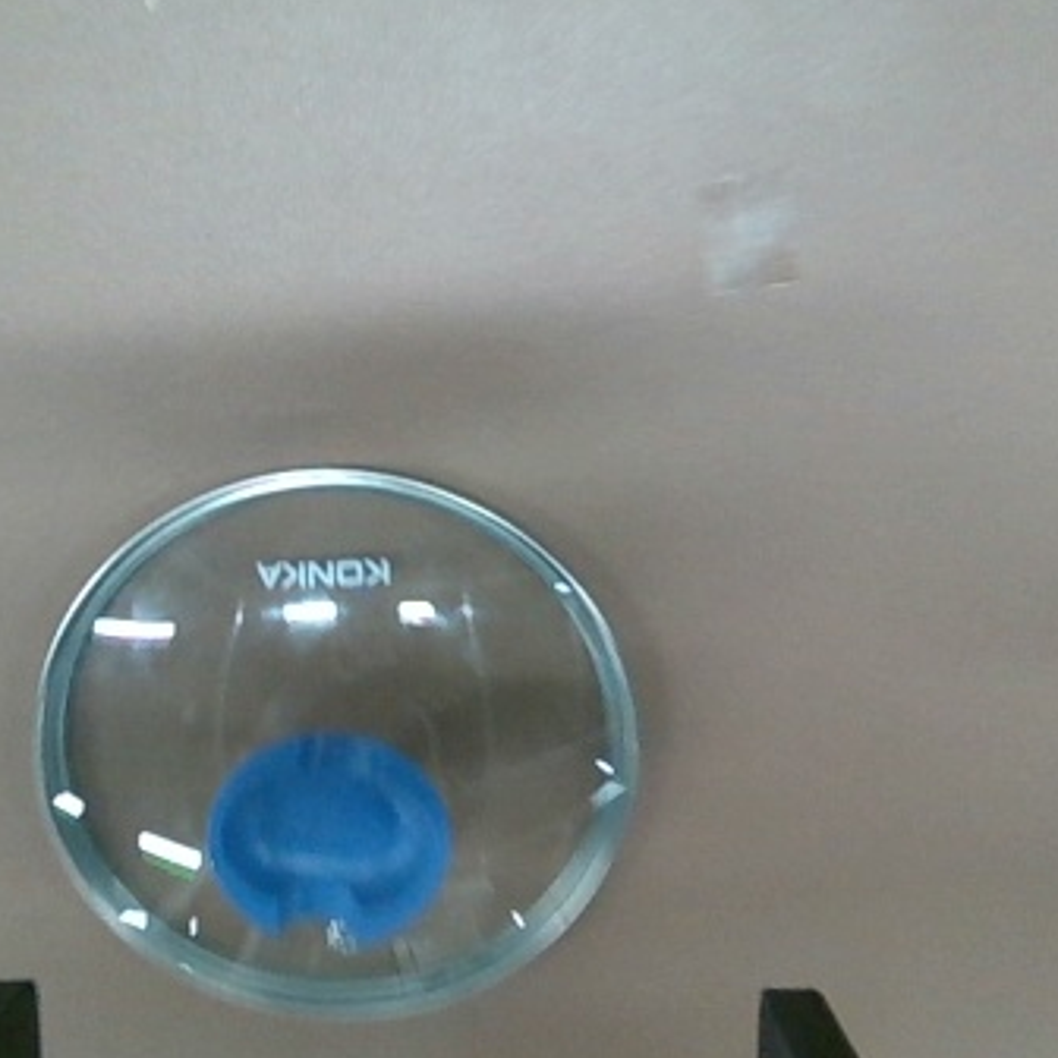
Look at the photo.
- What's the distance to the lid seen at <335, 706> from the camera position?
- I'd say 35.8 centimetres.
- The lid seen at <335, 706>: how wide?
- 17.5 centimetres wide.
